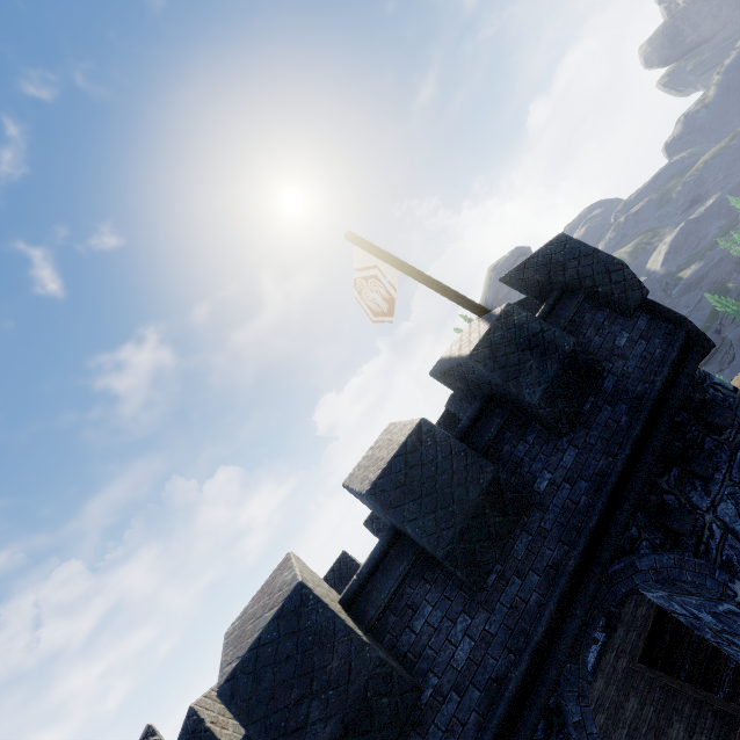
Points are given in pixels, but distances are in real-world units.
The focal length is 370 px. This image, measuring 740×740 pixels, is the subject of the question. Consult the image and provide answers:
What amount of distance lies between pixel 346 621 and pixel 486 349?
4059 millimetres

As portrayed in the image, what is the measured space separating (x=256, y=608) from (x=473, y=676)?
2.79 meters

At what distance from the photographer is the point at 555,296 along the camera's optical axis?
6.77 m

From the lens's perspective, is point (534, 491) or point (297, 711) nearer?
point (297, 711)

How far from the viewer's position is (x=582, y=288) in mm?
6718

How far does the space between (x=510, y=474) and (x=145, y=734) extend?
5531mm

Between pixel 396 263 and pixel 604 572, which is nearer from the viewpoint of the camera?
pixel 604 572

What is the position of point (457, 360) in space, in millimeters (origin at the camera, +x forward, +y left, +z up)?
(5944, -1409, 161)

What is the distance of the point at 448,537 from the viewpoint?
4555 mm

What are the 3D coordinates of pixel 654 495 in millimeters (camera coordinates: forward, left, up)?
(5340, -4105, -1809)

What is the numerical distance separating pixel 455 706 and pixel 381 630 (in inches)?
43.8

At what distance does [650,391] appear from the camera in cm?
589

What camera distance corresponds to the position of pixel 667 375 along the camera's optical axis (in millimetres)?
5975

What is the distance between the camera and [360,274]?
9976mm

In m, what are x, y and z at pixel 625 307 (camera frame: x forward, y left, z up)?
(6.49, -4.48, 1.09)

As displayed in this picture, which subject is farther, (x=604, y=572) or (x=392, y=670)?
(x=604, y=572)

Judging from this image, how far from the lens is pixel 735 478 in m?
5.77

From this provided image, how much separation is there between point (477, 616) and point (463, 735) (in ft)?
3.81

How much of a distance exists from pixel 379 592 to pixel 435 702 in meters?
1.26

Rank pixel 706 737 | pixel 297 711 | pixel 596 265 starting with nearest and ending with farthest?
pixel 297 711 → pixel 596 265 → pixel 706 737

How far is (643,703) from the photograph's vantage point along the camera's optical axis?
8.82 meters

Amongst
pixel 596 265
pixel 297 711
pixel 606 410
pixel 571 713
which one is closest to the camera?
pixel 297 711

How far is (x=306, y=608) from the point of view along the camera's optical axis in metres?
4.26
